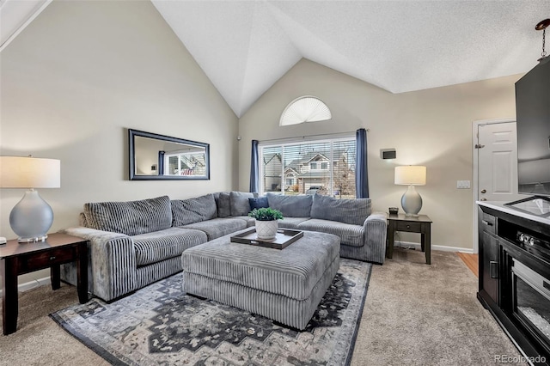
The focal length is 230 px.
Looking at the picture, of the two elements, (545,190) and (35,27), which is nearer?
(545,190)

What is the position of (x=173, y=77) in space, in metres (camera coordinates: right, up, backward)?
(-1.67, 1.73, -3.79)

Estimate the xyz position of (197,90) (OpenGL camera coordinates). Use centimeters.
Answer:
(-143, 170, -423)

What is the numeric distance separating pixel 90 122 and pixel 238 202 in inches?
93.5

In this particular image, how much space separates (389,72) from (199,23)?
2.98 m

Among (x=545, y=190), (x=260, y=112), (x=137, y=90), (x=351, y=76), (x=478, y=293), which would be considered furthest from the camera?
(x=260, y=112)

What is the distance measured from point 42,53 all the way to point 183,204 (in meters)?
2.29

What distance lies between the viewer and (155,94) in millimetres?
3520

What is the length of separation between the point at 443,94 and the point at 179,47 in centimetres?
431

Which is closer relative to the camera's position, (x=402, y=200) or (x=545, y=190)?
(x=545, y=190)

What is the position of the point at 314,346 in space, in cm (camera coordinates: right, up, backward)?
(25, -107, -150)

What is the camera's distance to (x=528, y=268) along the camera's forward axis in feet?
4.61

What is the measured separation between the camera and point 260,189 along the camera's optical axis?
5.11 meters

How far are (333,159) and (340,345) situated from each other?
332 centimetres

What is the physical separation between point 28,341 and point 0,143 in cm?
182

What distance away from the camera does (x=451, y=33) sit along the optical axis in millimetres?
2602

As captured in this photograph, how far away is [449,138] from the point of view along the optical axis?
3506 millimetres

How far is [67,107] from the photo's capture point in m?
2.61

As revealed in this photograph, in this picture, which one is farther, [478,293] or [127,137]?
[127,137]

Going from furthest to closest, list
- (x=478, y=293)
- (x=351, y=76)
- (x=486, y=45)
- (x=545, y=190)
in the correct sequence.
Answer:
(x=351, y=76) > (x=486, y=45) > (x=478, y=293) > (x=545, y=190)

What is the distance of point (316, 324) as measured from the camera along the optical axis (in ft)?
5.70

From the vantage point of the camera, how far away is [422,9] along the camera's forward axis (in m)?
2.42

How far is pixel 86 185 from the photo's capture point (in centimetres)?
278
